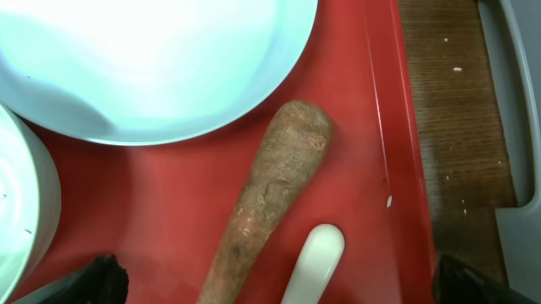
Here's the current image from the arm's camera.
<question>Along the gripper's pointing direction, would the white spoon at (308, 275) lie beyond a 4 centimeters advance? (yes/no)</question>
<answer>yes</answer>
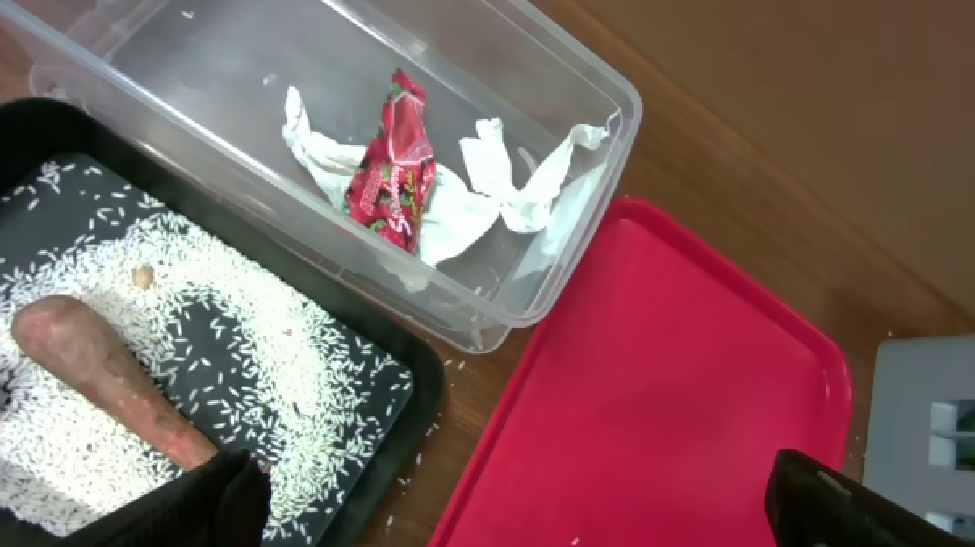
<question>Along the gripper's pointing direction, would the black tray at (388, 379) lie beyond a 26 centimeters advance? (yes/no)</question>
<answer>no</answer>
